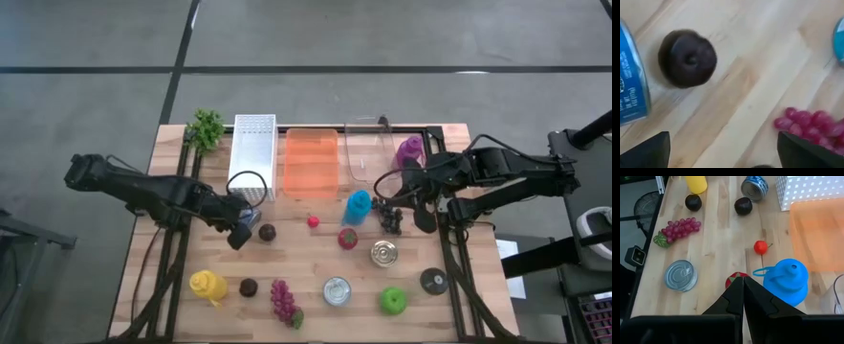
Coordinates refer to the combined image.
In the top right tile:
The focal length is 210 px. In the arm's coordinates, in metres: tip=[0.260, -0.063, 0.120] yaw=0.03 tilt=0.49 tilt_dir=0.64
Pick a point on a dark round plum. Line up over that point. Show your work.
Dark round plum: at (686, 57)
Spot straight below the gripper: (667, 110)
Offset right in the image ~ 0.007 m
Offset up in the image ~ 0.051 m
Image right, in the arm's axes = (cos(yaw), sin(yaw)) = (cos(0.03), sin(0.03)) = (1.000, 0.030)
Image up, in the arm's axes = (-sin(yaw), cos(yaw)) = (-0.030, 1.000)
Move = offset right * image right + offset up * image up = 0.007 * (1.000, 0.030) + 0.051 * (-0.030, 1.000) = (0.005, 0.051) m
New position = tip + move = (0.260, -0.063) + (0.005, 0.051) = (0.265, -0.012) m
Length of the move = sqrt(0.005**2 + 0.051**2) = 0.051 m
Lined up before the move (within 0.02 m)? 0.051 >= 0.02, so no
